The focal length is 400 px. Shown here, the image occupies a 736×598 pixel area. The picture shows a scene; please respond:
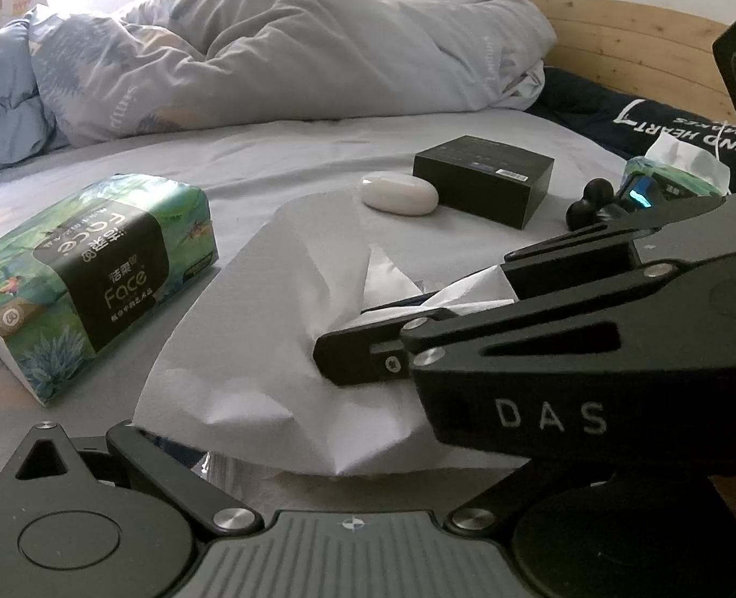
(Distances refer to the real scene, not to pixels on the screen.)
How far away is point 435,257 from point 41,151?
28.18 inches

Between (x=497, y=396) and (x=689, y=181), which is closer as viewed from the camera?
(x=497, y=396)

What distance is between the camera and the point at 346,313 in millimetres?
142

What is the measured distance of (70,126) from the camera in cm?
46.4

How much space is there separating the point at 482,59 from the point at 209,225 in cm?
70.1

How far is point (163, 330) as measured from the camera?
17.2 centimetres

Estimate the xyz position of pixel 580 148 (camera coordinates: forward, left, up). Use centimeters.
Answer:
(55.4, -34.5, 24.5)

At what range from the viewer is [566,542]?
1.93 inches

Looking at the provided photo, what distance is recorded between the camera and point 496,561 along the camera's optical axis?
0.05 metres

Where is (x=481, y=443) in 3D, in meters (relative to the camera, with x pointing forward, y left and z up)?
(0.070, -0.022, -0.027)

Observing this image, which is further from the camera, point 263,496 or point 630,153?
point 630,153

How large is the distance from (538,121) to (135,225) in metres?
0.80

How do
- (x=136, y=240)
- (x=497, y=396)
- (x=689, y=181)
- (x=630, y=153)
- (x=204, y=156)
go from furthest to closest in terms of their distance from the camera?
(x=630, y=153) → (x=204, y=156) → (x=689, y=181) → (x=136, y=240) → (x=497, y=396)

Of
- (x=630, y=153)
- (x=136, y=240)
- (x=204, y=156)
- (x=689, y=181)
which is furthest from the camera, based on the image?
(x=630, y=153)

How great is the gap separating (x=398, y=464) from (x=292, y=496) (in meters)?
0.04

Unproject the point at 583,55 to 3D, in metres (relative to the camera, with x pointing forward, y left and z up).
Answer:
(0.862, -0.616, 0.692)

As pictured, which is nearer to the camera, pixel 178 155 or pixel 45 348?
pixel 45 348

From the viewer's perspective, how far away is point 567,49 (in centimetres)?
90.5

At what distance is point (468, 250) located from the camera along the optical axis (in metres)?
0.25

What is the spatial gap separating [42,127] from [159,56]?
0.26 m

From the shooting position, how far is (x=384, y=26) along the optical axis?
54.7cm

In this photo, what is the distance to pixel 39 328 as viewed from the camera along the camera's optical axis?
0.12 metres

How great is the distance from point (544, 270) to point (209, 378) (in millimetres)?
104
